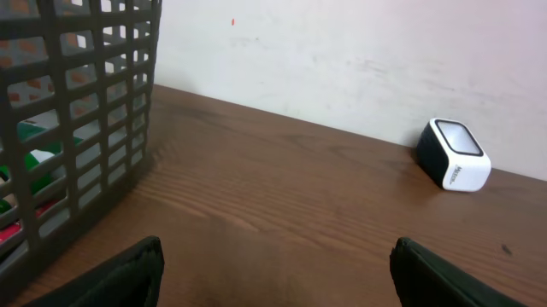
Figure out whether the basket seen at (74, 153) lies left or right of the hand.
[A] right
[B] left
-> [B]
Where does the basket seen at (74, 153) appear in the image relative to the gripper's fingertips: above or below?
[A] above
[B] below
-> [A]
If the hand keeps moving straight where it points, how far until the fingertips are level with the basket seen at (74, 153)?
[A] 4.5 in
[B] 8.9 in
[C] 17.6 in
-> [A]
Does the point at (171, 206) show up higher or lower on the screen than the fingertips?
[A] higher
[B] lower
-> [A]
